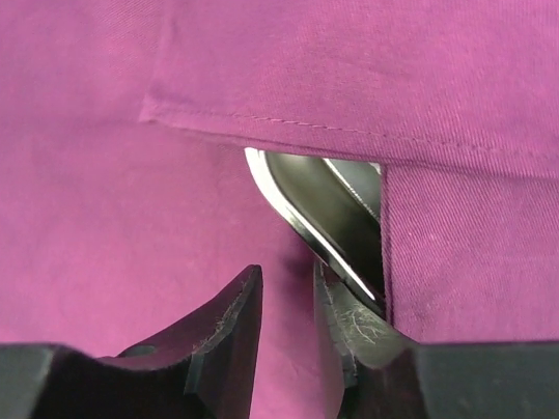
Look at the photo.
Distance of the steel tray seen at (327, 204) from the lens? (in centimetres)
13.5 centimetres
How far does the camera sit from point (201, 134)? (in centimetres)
14.9 centimetres
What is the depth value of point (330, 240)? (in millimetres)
130 millimetres
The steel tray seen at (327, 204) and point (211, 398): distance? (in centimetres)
7.7 centimetres
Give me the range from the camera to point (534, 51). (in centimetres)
10.7 centimetres
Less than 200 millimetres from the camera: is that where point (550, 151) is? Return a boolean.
true
